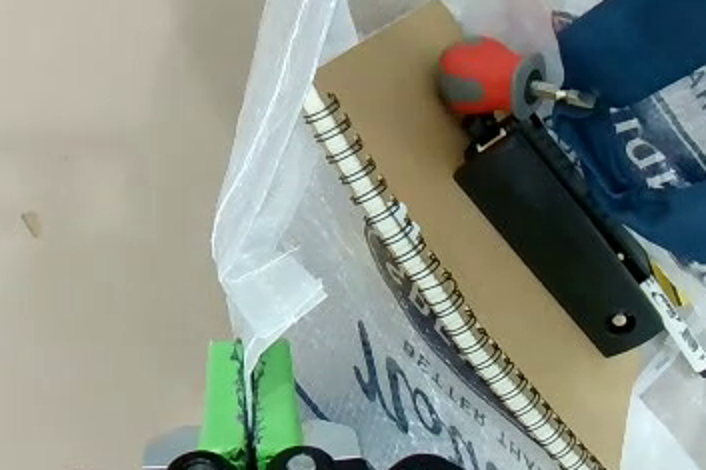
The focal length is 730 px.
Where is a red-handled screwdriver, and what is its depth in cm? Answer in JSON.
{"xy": [483, 77], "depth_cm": 25.9}
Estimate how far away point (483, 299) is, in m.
0.25
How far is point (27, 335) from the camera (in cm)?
34.3
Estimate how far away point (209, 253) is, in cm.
34.8
